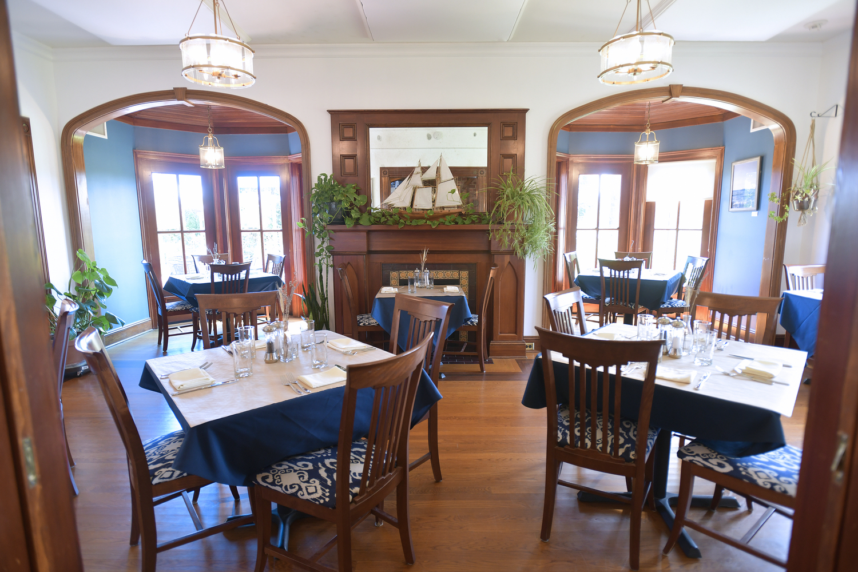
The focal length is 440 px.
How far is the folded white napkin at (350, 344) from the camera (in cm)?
241.9
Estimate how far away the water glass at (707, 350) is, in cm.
216.0
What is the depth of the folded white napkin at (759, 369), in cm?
200.1
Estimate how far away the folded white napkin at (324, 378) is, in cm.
190.7
